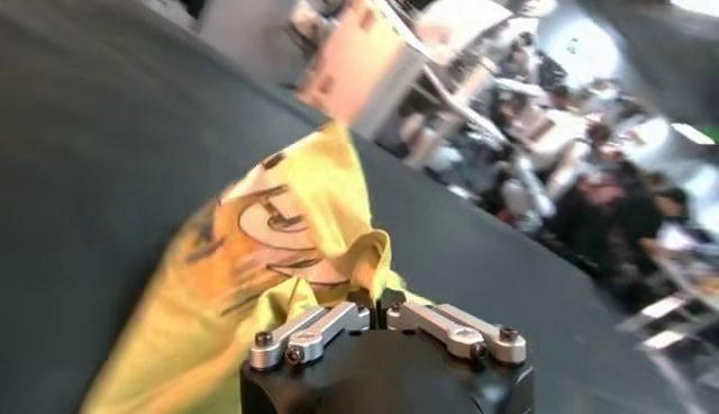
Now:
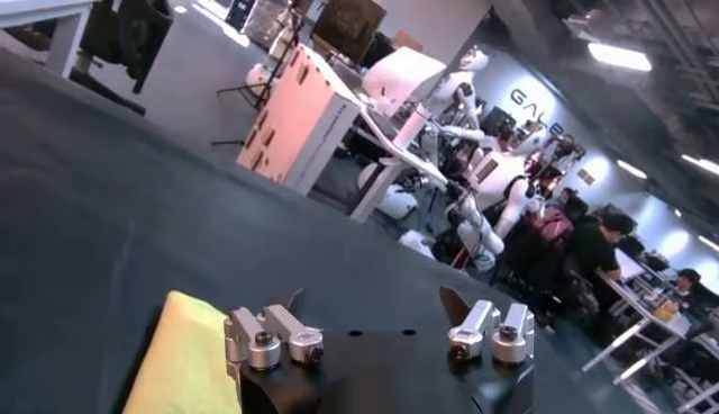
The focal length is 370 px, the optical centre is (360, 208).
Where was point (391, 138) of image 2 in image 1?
[452, 93]
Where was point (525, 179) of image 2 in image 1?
[582, 141]
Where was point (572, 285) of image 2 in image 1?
[613, 252]
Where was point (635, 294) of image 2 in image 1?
[678, 266]
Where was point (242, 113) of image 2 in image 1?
[288, 52]
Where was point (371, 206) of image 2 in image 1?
[423, 160]
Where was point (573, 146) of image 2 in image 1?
[639, 108]
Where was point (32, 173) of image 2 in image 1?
[187, 132]
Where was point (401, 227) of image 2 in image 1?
[442, 181]
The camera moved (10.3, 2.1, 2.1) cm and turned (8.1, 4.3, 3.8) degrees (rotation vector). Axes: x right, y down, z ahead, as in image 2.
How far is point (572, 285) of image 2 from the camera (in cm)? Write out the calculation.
Match in image 1: (613, 252)
Lens distortion: small
Without the rotation = (613, 252) rotated by (-8.1, -4.3, -3.8) degrees = (583, 287)
Disparity in x = 583 − 572 = 11 px
Pixels from centre = 583 − 360 = 223 px
Depth = (focal length × move right − pixels from centre × move ahead) / disparity = (370 × 10.3 − 223 × 2.1) / 11 = (3811 − 468.3) / 11 = 3342.7 / 11 = 303.9 cm
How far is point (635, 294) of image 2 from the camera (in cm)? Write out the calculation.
Match in image 1: (678, 266)
Lens distortion: small
Without the rotation = (678, 266) rotated by (-8.1, -4.3, -3.8) degrees = (645, 296)
Disparity in x = 645 − 635 = 10 px
Pixels from centre = 645 − 360 = 285 px
Depth = (focal length × move right − pixels from centre × move ahead) / disparity = (370 × 10.3 − 285 × 2.1) / 10 = (3811 − 598.5) / 10 = 3212.5 / 10 = 321.2 cm
